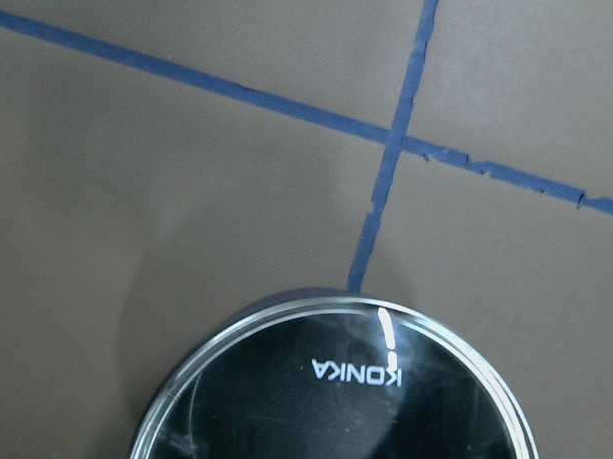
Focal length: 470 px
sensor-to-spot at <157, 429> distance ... 8.7in
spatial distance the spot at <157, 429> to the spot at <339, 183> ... 6.5in
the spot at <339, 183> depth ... 11.3in
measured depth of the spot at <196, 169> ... 11.0in
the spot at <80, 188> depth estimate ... 10.8in
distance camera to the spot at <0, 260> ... 10.6in
